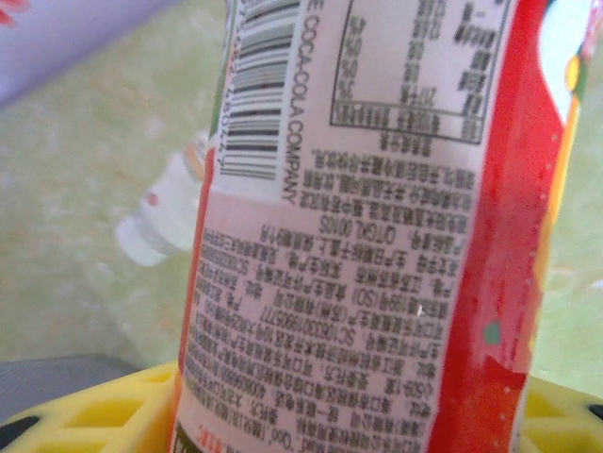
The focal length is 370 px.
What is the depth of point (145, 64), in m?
0.35
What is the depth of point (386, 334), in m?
0.05
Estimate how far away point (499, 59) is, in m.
0.05
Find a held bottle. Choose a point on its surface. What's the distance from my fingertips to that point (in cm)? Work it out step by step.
Where the fingertips would meet: at (311, 371), depth ≈ 9.3 cm
Held bottle: at (376, 237), depth ≈ 4.9 cm
Ahead = object depth - fingertip depth = 4.9 - 9.3 = -4.4 cm
Right of the fingertips ≈ 0.8 cm
Down from the fingertips ≈ -3.5 cm
Distance = sqrt(ahead^2 + right^2 + down^2) = sqrt((-4.4)^2 + 0.8^2 + (-3.5)^2) = 5.7 cm
